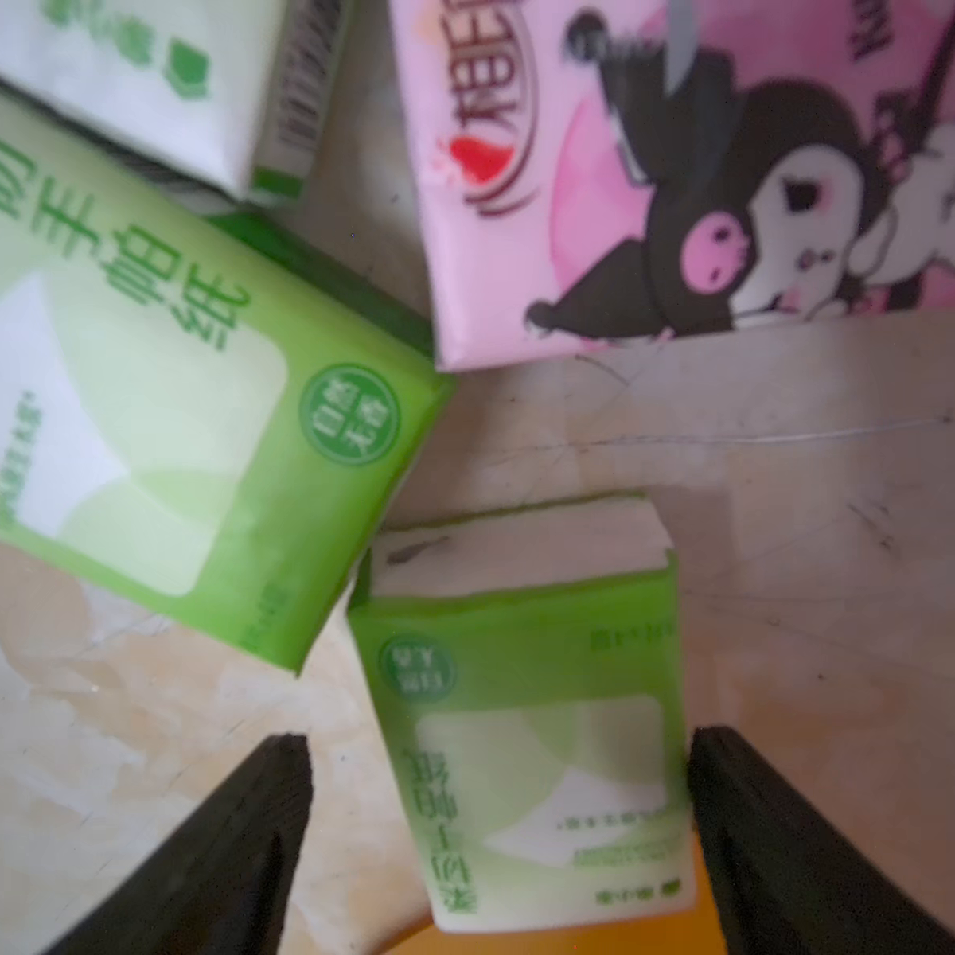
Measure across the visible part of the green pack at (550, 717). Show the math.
Actual span ≈ 4.8 cm
Endpoints: (384, 741), (681, 699)
Span in the image = √((681 − 384)² + (741 − 699)²) = 300 px
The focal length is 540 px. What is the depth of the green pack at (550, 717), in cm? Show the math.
Distance = focal length × actual span ÷ span in the image = 540 × 4.8 ÷ 300 = 8.6 cm
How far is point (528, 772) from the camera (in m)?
0.088
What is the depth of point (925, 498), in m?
0.099
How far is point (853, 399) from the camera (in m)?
0.093
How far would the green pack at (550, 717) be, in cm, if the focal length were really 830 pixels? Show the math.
Distance = focal length × actual span ÷ span in the image = 830 × 4.8 ÷ 300 = 13.3 cm
